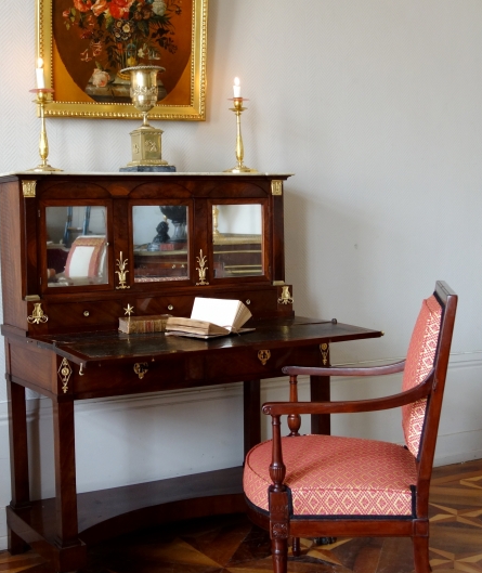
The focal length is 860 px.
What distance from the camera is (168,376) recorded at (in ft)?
10.3

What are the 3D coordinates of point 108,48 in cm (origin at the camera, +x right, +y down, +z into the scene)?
(-57, -103, 368)

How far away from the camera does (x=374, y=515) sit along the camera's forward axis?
2.70m

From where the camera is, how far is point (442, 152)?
470 centimetres

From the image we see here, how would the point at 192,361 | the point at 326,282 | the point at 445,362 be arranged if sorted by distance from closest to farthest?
the point at 445,362 → the point at 192,361 → the point at 326,282

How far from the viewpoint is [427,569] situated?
2.73 meters

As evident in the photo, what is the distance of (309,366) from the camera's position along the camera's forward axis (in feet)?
11.3

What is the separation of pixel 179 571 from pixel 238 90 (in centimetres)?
201

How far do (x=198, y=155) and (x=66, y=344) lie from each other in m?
1.34

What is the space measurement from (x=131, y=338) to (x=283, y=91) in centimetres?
163

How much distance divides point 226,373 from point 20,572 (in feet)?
3.75

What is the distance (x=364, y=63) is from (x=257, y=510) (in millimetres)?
2515

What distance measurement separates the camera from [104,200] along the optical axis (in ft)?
11.1

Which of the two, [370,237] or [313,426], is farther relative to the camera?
[370,237]

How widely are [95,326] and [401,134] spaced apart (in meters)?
2.09

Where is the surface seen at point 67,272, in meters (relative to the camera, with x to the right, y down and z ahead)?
(-0.67, -0.05, 3.32)

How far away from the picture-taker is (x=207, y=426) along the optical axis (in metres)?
4.06

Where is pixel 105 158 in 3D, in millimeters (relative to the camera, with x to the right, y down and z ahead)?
(-596, -563, 3773)

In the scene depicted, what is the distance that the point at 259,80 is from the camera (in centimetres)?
412

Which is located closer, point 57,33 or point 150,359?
point 150,359

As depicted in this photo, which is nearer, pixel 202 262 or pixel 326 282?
pixel 202 262

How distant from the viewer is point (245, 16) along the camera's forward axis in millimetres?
4059

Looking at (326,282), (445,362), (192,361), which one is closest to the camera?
(445,362)
